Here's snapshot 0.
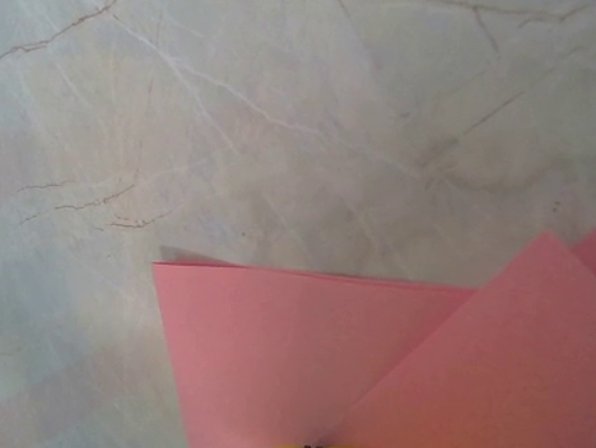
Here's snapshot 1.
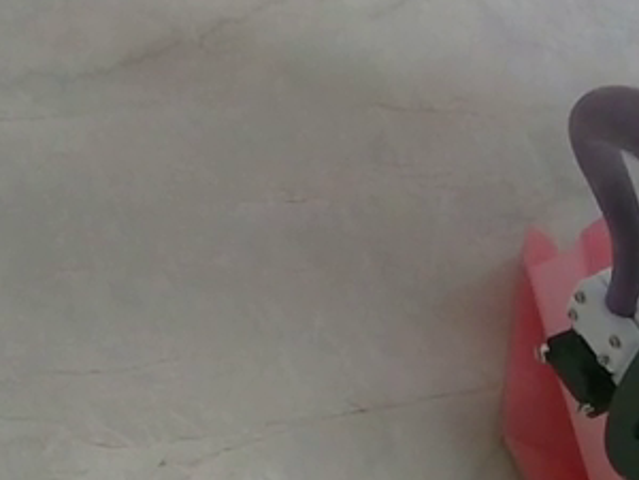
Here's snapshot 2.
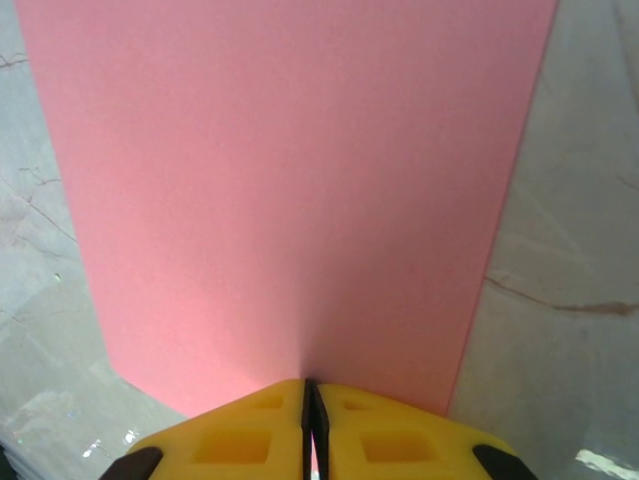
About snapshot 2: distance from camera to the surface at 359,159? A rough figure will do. About 62mm.
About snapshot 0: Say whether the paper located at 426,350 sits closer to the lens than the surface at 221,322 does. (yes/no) Yes.
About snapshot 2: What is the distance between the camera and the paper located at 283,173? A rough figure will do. About 70mm.
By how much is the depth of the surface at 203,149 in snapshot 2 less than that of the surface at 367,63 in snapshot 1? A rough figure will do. 285mm.
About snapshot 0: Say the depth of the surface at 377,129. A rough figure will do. About 69mm.
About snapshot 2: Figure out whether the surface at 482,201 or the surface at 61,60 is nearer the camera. The surface at 482,201.
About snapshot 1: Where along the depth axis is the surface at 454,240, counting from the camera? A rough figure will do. About 349mm.
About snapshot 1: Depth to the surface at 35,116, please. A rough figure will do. About 281mm.
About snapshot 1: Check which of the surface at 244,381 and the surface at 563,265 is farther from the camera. The surface at 563,265.
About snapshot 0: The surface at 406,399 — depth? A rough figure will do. About 76mm.
